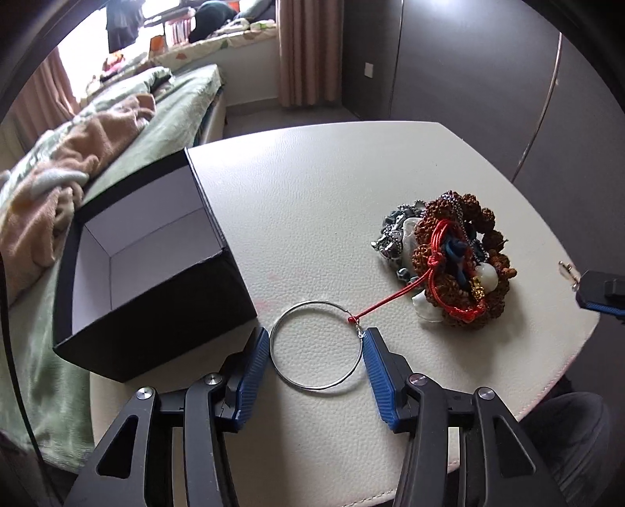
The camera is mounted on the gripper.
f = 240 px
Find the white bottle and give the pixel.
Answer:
not in the image
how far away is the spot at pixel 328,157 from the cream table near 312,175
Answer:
approximately 0.037 m
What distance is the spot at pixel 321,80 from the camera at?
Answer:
approximately 1.233 m
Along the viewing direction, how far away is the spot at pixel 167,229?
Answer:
approximately 0.167 m
